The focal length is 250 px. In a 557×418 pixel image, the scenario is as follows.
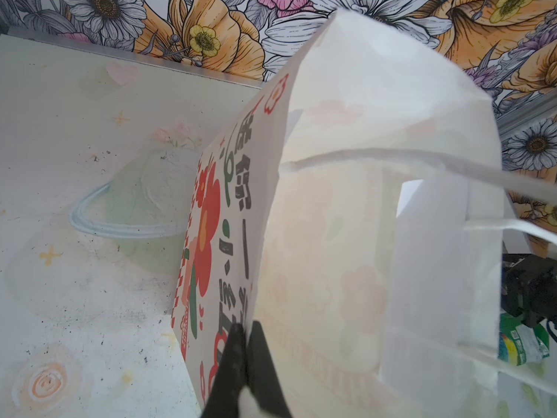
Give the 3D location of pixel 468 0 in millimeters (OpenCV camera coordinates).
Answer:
(318, -332, 455)

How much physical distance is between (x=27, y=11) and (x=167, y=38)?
0.23 meters

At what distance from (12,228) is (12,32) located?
0.34m

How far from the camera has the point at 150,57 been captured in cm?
45.3

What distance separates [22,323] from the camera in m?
0.26

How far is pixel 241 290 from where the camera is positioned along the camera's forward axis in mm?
103

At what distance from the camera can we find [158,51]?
457 mm

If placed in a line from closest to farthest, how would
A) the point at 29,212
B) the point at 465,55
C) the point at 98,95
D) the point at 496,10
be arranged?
the point at 29,212 → the point at 98,95 → the point at 496,10 → the point at 465,55

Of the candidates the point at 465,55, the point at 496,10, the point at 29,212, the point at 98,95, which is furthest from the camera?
the point at 465,55

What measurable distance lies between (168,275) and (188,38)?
0.40 metres

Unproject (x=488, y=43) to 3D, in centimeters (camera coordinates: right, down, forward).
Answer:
(40.9, -30.8, 53.9)

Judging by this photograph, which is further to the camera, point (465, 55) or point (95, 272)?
point (465, 55)

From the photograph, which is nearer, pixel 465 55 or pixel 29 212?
pixel 29 212

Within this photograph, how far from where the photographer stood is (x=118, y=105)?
0.39m

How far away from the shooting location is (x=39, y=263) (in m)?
0.28

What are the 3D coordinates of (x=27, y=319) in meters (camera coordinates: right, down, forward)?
(-0.293, 0.121, 0.264)

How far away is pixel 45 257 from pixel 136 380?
18.3 centimetres

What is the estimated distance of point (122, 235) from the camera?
0.33m

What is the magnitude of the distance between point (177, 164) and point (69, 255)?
19.1cm

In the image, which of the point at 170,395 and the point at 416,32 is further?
the point at 416,32

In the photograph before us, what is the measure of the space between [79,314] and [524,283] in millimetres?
653

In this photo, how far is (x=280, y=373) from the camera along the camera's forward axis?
209 mm

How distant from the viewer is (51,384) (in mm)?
258
